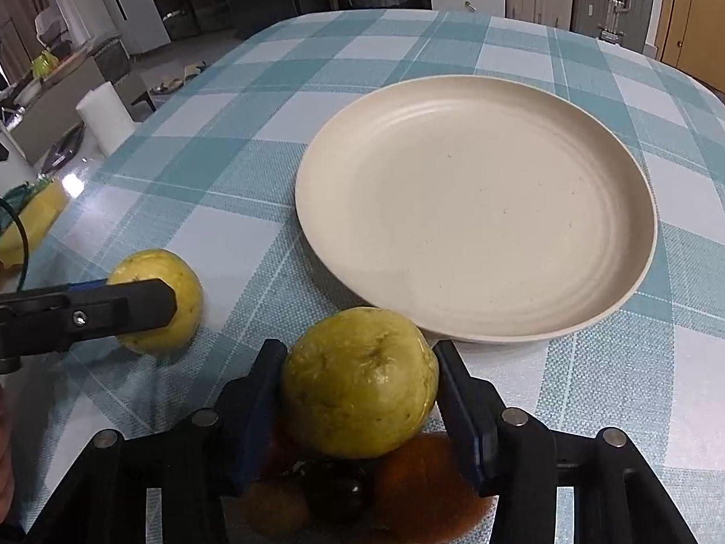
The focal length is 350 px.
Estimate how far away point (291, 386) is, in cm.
9.5
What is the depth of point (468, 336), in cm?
11.8
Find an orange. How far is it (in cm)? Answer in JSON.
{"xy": [423, 497], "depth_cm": 8.6}
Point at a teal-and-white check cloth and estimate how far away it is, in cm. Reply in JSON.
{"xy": [215, 152], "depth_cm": 26.0}
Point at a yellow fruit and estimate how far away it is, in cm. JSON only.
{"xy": [359, 378], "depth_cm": 8.9}
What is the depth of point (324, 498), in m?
0.10
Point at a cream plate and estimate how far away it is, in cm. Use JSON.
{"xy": [477, 207], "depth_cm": 18.0}
